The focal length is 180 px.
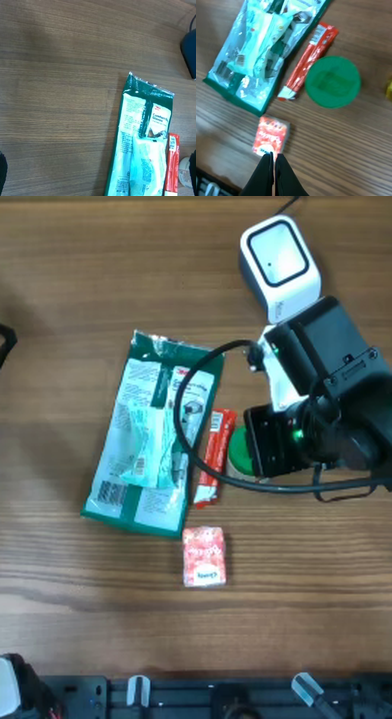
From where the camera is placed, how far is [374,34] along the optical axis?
0.288m

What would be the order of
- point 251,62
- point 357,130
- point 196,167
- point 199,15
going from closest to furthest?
point 251,62, point 357,130, point 199,15, point 196,167

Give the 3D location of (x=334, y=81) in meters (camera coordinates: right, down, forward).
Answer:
(0.049, -0.021, 0.225)

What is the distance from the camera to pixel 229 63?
29.9cm

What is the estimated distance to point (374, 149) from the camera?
30.5 centimetres

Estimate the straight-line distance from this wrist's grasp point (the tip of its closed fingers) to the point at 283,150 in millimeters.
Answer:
254

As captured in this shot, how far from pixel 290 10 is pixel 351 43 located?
0.114 m

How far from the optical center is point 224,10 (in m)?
0.336

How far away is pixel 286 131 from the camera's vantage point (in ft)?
1.012

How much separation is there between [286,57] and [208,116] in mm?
215

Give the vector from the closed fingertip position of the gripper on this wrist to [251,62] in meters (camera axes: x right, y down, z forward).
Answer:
(-0.060, -0.094, 0.192)

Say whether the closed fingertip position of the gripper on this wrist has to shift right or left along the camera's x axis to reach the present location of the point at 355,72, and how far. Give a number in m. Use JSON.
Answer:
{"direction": "right", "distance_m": 0.083}

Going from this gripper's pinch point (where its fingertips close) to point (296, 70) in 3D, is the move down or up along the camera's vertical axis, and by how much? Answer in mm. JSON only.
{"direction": "up", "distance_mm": 82}

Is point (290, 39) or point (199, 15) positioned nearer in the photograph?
point (290, 39)

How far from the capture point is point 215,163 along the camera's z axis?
1.238 feet

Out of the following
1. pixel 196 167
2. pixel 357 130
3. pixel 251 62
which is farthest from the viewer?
pixel 196 167

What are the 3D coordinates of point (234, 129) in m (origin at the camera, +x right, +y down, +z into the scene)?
(-0.125, 0.066, 0.358)

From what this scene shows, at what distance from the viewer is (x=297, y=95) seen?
1.056 feet

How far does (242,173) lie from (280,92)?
0.643ft

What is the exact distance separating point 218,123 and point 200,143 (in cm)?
7.2

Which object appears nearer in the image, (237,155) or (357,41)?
(357,41)

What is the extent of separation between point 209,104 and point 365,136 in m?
0.310

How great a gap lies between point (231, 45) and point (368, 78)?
0.246 m

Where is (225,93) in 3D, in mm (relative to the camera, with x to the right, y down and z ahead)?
(-136, -9, 336)

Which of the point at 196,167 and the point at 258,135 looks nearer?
the point at 258,135

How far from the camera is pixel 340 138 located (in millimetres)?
315

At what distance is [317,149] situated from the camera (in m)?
0.325
